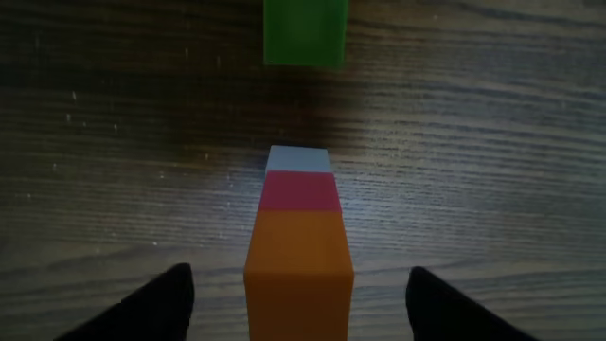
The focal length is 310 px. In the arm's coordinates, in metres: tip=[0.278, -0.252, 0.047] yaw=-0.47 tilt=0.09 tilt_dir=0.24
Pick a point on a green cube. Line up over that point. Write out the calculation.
Green cube: at (306, 23)
Spot straight below the gripper: (297, 284)
Error right in the image ≈ 0.003 m
Error up in the image ≈ 0.076 m
Image right, in the arm's axes = (cos(yaw), sin(yaw)) = (cos(-0.47), sin(-0.47)) = (0.892, -0.453)
Image up, in the arm's axes = (-sin(yaw), cos(yaw)) = (0.453, 0.892)
Move = error right · image right + error up · image up = 0.003 · (0.892, -0.453) + 0.076 · (0.453, 0.892) = (0.037, 0.066) m
New position = tip + move = (0.278, -0.252) + (0.037, 0.066) = (0.315, -0.186) m
Length of the move = √(0.037² + 0.066²) = 0.076 m
Lined up before moving (within 0.02 m)? 0.076 ≥ 0.02, so no
